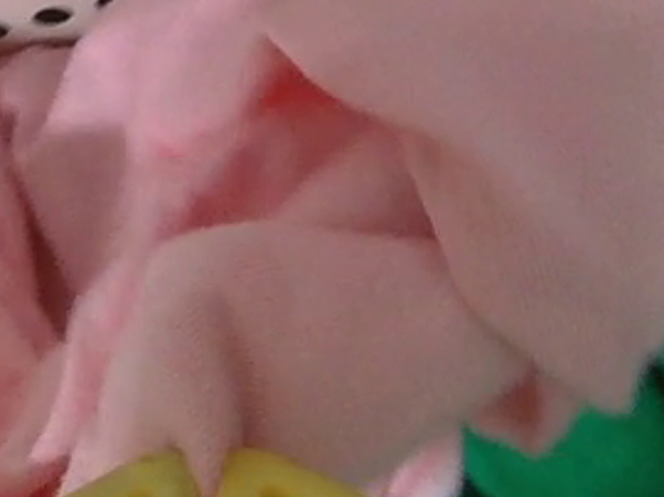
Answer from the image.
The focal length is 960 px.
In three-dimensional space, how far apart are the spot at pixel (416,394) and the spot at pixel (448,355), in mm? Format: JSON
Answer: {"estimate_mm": 7}
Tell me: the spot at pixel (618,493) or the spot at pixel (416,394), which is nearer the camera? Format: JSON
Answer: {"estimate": "spot at pixel (416,394)"}
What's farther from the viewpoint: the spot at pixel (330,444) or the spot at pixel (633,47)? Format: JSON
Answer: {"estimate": "spot at pixel (633,47)"}
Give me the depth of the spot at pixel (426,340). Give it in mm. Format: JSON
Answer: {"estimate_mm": 123}
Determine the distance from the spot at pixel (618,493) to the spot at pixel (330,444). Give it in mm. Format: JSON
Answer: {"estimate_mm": 49}
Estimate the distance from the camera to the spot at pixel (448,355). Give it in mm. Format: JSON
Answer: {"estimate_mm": 124}
